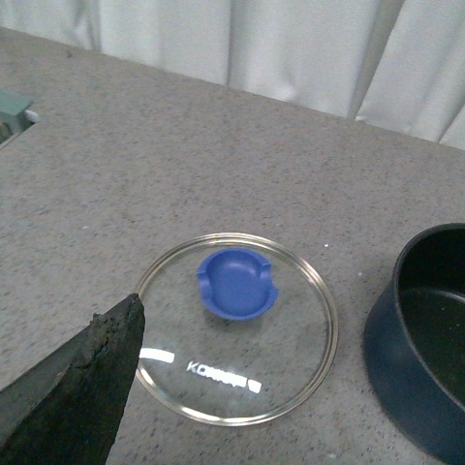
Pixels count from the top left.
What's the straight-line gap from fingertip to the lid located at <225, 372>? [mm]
201 mm

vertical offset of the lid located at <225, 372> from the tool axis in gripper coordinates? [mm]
down: 159 mm

